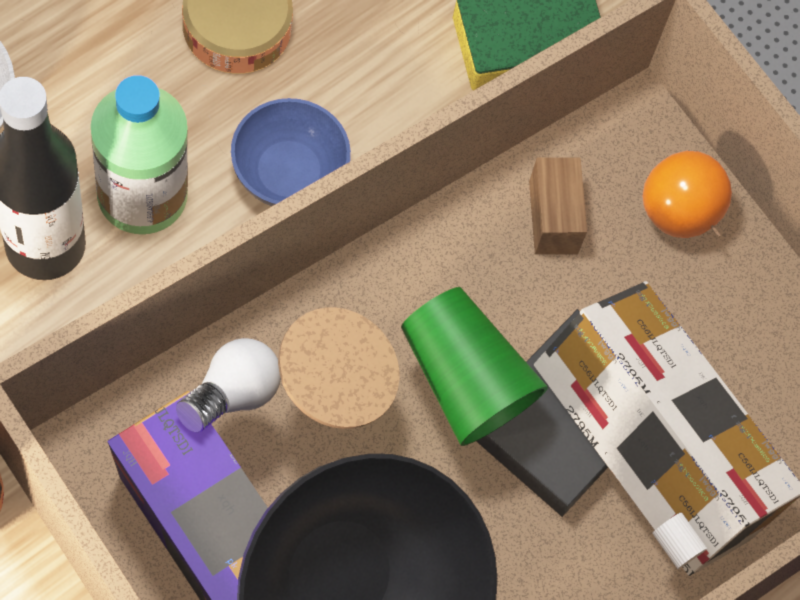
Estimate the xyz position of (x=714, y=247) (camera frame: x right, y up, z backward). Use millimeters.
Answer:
(240, 40, -1651)

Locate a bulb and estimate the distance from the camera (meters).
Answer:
(232, 384), 1.452 meters

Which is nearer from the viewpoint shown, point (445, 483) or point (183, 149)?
point (445, 483)

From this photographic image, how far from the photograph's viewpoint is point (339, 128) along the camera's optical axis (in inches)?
64.05

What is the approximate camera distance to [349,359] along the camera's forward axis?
4.892ft

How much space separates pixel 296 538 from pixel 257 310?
9.22 inches

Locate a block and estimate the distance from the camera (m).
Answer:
(557, 205), 1.607 m

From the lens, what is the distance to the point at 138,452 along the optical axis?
145.3cm

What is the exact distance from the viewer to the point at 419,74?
66.49 inches

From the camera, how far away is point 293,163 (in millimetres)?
1645

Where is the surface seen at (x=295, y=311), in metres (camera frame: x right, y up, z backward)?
(-0.077, -0.009, -1.600)

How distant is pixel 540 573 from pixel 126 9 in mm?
546

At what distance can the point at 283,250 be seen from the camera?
1.551 meters

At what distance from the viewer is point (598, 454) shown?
154.8cm

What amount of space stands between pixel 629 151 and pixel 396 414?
11.27 inches

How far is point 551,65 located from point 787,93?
4.162 ft

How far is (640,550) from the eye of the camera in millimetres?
1553

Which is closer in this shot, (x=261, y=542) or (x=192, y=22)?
(x=261, y=542)

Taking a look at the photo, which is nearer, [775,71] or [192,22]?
[192,22]
